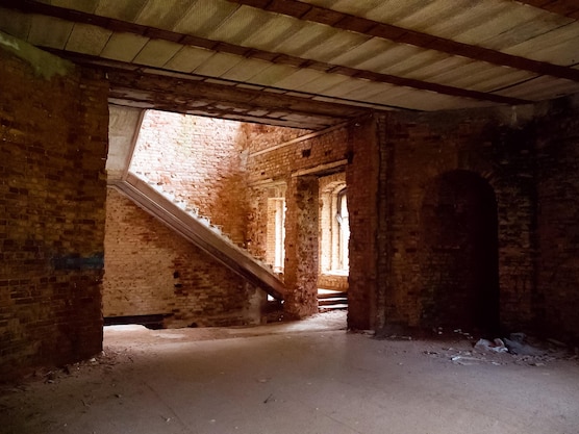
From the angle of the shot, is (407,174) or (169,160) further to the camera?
(169,160)

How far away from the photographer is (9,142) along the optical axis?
4.53 metres

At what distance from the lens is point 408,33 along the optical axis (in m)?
4.33

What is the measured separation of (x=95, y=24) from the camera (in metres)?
4.30

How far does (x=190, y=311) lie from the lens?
472 inches

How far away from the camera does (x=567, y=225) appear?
6.37m

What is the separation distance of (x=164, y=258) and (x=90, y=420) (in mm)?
8470

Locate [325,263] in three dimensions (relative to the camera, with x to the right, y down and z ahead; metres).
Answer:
(1.25, 1.63, 15.02)

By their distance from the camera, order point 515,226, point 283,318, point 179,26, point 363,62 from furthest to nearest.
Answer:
point 283,318 → point 515,226 → point 363,62 → point 179,26

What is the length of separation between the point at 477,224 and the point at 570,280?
1.72m

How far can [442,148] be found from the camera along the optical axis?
721 cm

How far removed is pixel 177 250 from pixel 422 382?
8.58 meters

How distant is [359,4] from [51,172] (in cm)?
388

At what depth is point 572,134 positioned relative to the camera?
6341mm

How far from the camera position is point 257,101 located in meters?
6.74

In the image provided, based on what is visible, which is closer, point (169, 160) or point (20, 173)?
point (20, 173)

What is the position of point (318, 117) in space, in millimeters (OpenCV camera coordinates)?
(508, -1778, 7667)

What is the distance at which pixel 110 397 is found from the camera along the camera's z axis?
4.13 metres

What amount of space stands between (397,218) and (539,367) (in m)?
2.99

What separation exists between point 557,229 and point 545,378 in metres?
2.49

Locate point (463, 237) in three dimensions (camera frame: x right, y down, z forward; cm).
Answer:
(306, 37, 759)

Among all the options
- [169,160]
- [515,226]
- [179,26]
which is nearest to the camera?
[179,26]

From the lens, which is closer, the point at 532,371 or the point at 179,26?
the point at 179,26
